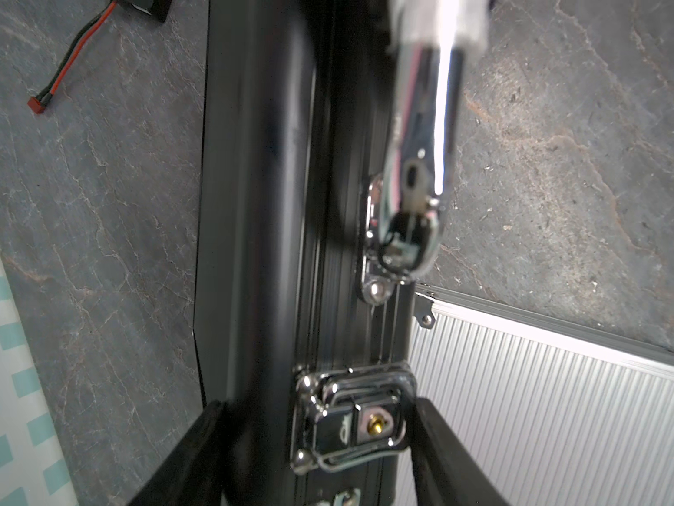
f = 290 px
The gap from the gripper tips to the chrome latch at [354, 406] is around 0.026 m.
